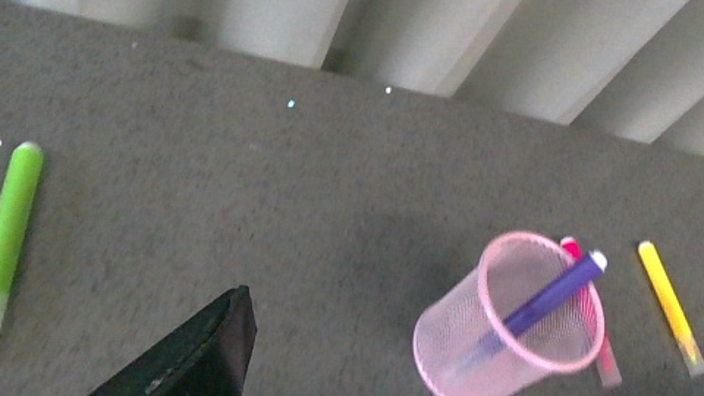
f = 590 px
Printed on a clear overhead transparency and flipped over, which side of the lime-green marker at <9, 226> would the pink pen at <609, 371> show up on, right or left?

left

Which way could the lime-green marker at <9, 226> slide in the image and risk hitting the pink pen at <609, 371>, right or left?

right

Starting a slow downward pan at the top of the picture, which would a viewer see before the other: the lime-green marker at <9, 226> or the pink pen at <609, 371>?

the lime-green marker

